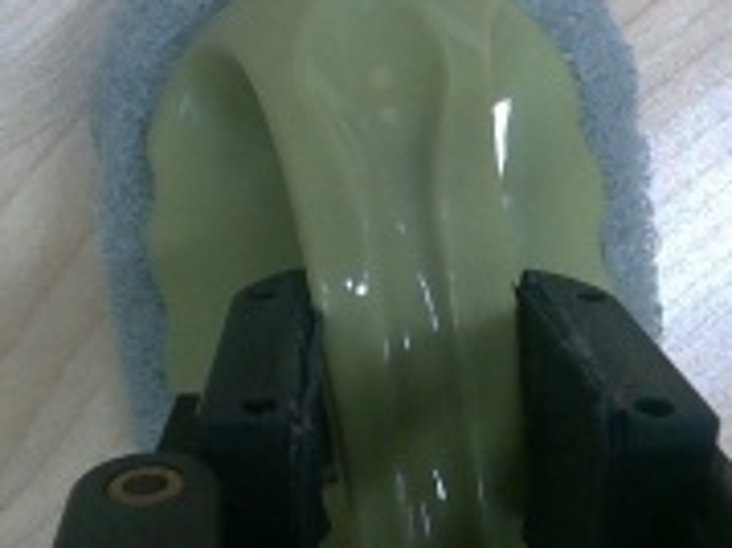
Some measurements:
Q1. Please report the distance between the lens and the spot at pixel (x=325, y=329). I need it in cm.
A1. 9 centimeters.

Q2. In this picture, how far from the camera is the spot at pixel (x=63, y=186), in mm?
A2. 145 millimeters.

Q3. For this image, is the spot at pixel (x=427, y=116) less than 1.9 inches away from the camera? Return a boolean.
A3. False

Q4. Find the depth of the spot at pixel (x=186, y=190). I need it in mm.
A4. 121 millimeters.

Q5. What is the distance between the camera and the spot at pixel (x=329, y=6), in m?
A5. 0.10 meters.

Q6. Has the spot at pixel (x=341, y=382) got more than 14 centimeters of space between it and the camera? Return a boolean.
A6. False

